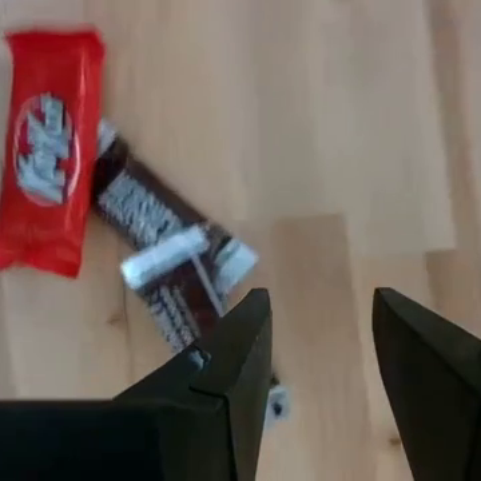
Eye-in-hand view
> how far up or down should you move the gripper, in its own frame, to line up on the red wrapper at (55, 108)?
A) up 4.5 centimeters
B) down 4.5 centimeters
A)
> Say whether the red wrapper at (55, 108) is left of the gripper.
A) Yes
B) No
A)
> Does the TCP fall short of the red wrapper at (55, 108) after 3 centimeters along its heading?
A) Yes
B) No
A)
